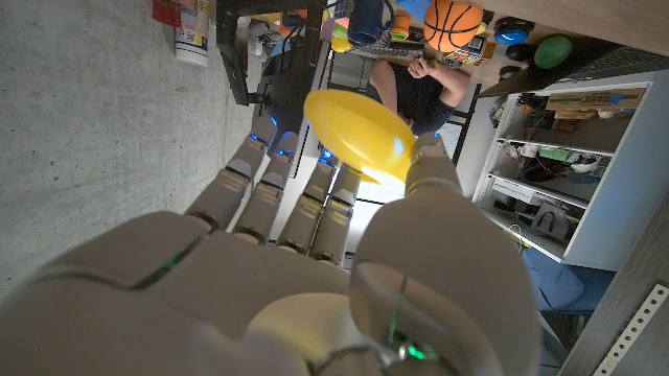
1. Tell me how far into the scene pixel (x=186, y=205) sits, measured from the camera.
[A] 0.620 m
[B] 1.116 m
B
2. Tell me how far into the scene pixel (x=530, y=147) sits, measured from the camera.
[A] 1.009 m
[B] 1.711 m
B
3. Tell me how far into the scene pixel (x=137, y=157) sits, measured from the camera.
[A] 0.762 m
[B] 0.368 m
A
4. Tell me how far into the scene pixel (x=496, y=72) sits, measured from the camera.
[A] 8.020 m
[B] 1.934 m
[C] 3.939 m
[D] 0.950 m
D
